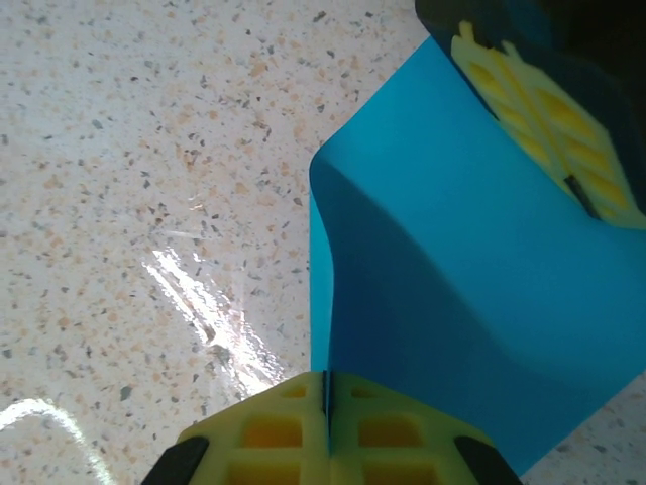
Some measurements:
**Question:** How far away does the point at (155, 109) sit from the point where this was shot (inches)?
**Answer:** 5.1 inches

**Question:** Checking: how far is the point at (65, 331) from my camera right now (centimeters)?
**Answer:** 13.1 centimeters

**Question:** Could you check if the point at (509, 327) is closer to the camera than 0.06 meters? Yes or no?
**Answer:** no

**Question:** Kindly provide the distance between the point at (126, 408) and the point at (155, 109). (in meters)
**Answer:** 0.097 meters

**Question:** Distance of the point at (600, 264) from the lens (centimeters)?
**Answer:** 9.4 centimeters

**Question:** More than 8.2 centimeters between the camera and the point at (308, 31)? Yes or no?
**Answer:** yes

